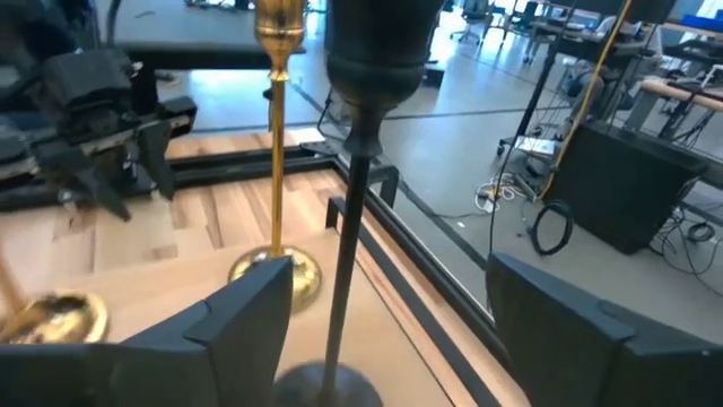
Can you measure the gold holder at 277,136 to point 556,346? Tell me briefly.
Somewhere around 167 mm.
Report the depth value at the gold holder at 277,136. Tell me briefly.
Roughly 202 mm.
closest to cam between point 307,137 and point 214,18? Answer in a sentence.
Pretty sure it's point 307,137.
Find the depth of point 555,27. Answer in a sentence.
The camera is 2338 mm from point 555,27.
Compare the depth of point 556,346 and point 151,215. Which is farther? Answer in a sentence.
It would be point 151,215.
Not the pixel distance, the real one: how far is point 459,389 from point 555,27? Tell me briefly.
Straight line: 2643 mm.
